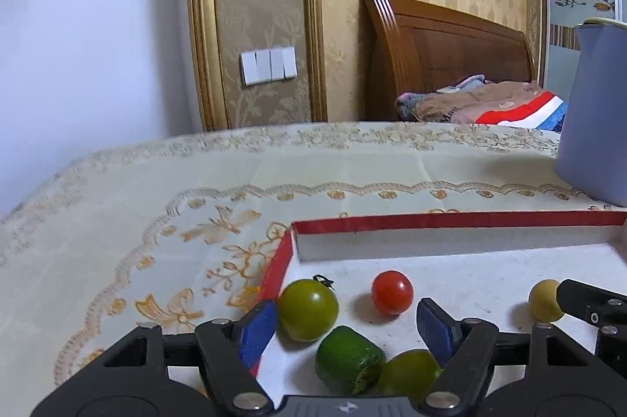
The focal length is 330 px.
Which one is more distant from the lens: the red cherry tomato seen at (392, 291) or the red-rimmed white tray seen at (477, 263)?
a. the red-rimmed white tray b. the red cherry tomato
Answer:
a. the red-rimmed white tray
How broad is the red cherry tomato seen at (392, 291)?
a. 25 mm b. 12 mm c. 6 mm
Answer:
a. 25 mm
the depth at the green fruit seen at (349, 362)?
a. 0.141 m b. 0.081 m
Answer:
a. 0.141 m
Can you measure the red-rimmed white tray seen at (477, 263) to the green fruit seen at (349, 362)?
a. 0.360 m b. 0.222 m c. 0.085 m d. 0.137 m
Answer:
d. 0.137 m
